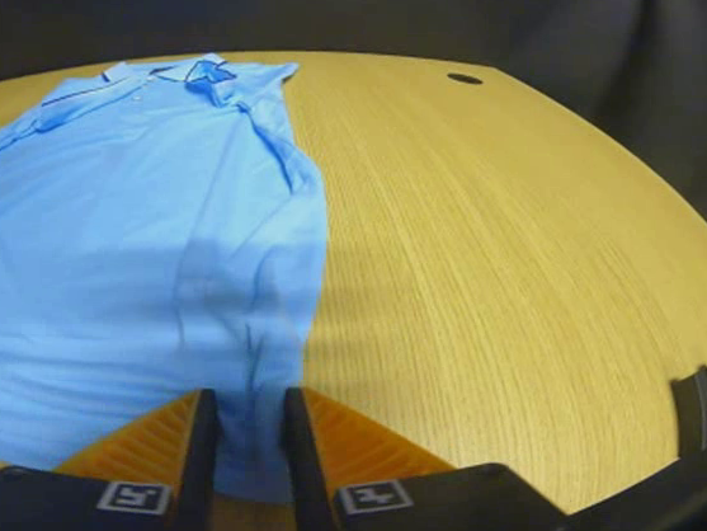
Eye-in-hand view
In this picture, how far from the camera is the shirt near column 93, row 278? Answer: Depth: 165 millimetres.
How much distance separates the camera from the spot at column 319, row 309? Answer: Roughly 181 millimetres from the viewpoint.
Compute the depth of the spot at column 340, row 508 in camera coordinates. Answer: It's about 65 millimetres away.
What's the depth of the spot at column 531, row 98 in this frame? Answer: Looks like 552 millimetres.
